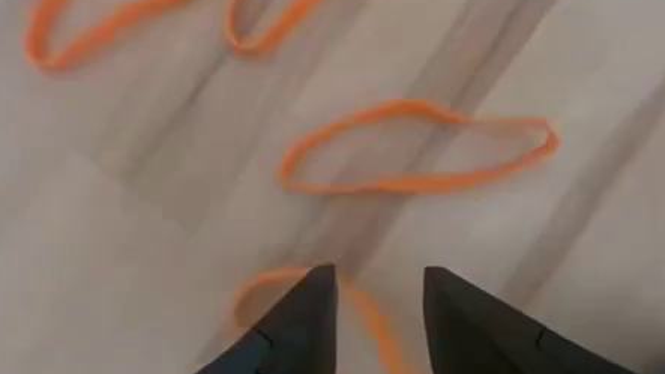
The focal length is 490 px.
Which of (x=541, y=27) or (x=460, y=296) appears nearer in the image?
(x=460, y=296)

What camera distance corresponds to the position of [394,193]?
14.8 centimetres

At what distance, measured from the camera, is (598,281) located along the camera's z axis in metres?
0.146

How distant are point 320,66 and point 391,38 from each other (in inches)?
0.93

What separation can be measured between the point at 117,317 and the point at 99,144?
0.173 feet

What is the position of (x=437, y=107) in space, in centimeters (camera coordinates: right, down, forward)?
(3.2, -2.4, 15.1)

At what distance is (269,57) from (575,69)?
95mm

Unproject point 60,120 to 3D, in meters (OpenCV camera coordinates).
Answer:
(-0.084, -0.020, 0.150)

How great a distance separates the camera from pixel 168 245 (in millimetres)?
146

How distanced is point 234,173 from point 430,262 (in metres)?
0.065

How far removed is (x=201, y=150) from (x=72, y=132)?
4.0 centimetres

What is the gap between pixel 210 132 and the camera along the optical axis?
0.150 meters

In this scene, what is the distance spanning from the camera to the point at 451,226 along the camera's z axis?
0.484 ft

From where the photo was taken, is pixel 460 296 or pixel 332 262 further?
pixel 332 262

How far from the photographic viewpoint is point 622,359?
0.472 ft

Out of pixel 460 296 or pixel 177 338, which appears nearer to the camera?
pixel 460 296

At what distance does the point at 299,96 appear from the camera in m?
0.151

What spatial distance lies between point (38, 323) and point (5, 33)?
9.0 cm

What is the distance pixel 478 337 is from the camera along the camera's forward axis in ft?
0.239

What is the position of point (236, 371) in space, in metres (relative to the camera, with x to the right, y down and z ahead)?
(-0.012, 0.023, 0.061)

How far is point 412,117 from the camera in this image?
151 mm
